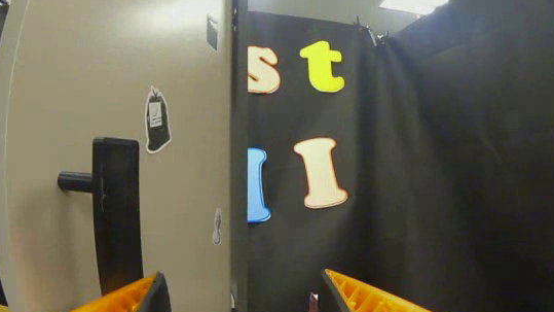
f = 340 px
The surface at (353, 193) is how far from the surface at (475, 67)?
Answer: 9.1 inches.
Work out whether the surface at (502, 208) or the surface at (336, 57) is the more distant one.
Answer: The surface at (336, 57).
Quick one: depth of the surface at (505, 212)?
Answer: 10.0 inches.
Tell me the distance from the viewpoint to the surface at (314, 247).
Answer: 15.6 inches.
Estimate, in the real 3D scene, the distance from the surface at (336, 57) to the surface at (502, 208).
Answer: 13.1 inches.
